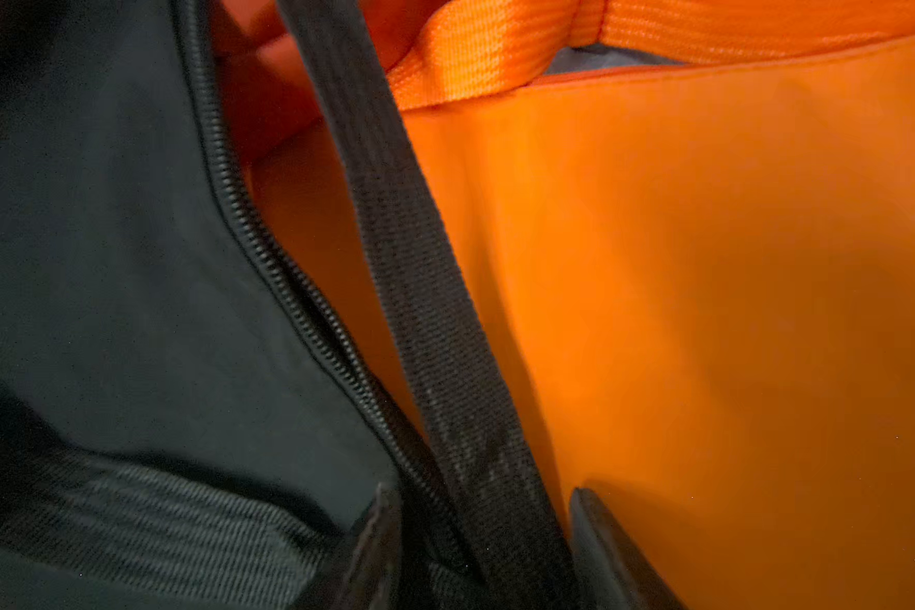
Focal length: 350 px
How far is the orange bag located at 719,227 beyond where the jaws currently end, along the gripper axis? ~37 mm.
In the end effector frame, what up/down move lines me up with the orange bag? Up 63 mm.
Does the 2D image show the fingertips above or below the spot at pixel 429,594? Above.
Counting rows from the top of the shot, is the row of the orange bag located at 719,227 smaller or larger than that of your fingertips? Smaller.
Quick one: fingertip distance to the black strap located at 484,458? ~21 mm.
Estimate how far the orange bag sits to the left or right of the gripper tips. Right 66 mm.
